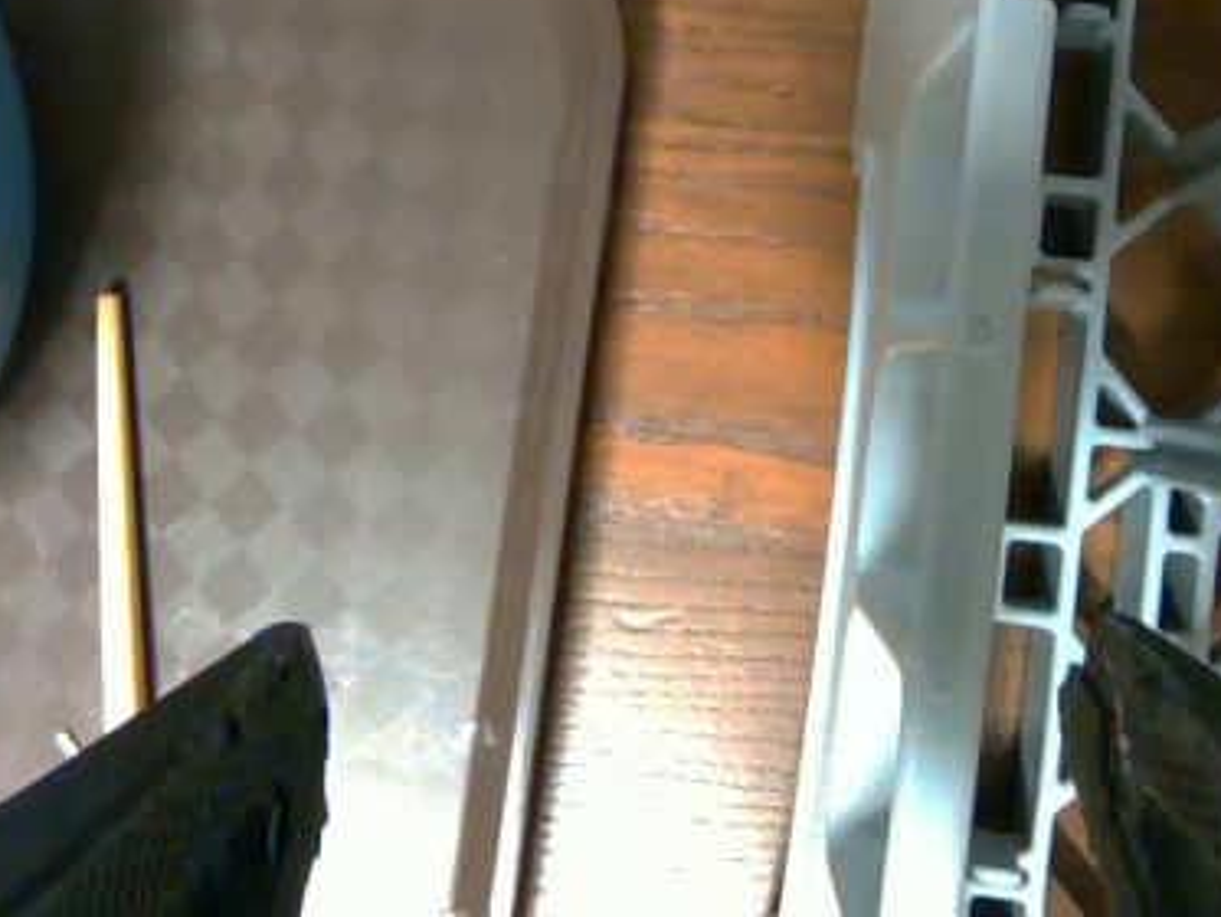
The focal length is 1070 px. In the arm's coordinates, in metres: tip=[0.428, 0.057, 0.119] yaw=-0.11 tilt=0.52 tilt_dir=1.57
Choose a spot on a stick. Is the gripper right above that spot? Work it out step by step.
Stick: pixel (126, 676)
Where the gripper would land: (722, 543)
Offset right in the picture ~ -0.129 m
Offset up in the picture ~ -0.029 m
Picture right, in the arm's axes = (cos(yaw), sin(yaw)) = (cos(-0.11), sin(-0.11)) = (0.994, -0.110)
Picture up, in the arm's axes = (-sin(yaw), cos(yaw)) = (0.110, 0.994)
Move = offset right * picture right + offset up * picture up = -0.129 * (0.994, -0.110) + (-0.029) * (0.110, 0.994) = (-0.131, -0.015) m
Goal = tip + move = (0.428, 0.057) + (-0.131, -0.015) = (0.297, 0.042) m
Distance to move = sqrt((-0.131)**2 + (-0.015)**2) = 0.132 m
Lined up (within 0.02 m)? 0.132 >= 0.02, so no
